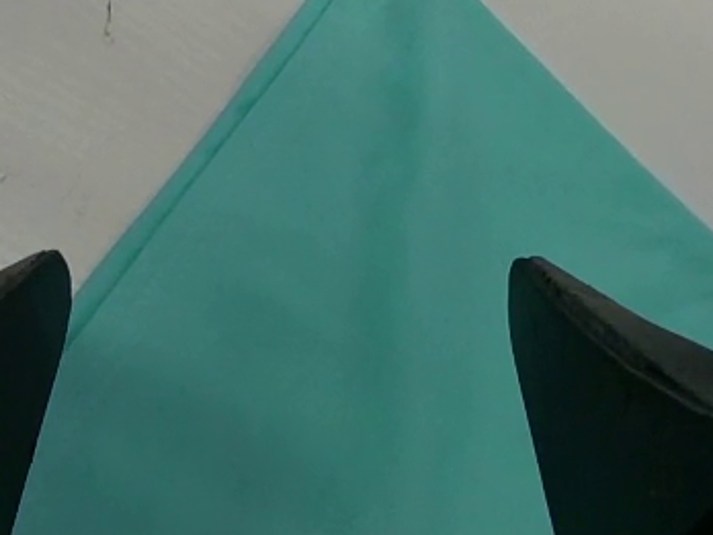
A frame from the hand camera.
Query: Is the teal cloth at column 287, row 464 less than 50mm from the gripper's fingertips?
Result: No
